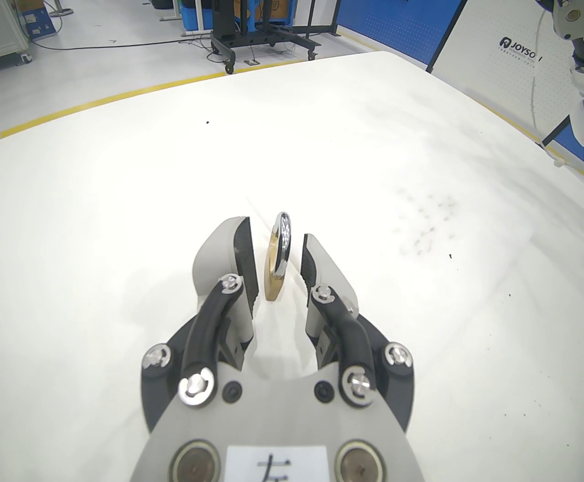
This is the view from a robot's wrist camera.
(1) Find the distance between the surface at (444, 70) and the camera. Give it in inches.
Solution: That's 91.3 inches.
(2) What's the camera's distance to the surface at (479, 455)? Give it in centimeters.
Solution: Roughly 12.8 centimeters.
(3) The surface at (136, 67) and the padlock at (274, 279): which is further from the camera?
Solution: That's the surface at (136, 67).
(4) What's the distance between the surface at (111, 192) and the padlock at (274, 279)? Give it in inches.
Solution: Looks like 6.6 inches.
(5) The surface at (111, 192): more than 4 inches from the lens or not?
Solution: Yes
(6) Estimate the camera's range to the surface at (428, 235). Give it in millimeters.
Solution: 214 millimeters.
